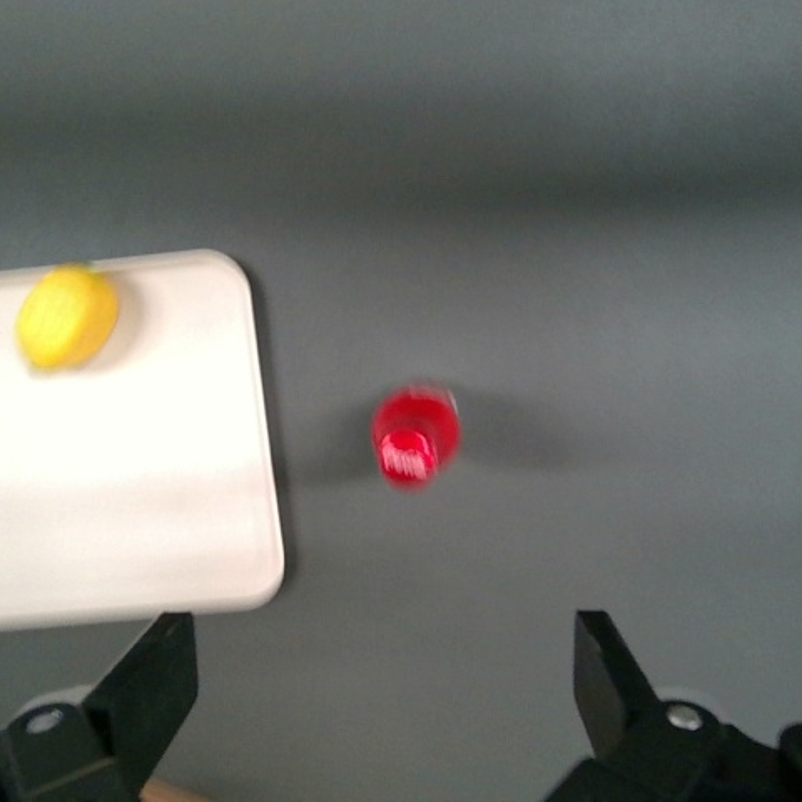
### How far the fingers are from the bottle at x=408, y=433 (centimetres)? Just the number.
17.1

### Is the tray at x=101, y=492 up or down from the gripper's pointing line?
down

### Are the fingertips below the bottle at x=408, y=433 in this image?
yes

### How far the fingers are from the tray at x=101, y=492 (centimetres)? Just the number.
39.3

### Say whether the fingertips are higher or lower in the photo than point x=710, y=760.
higher

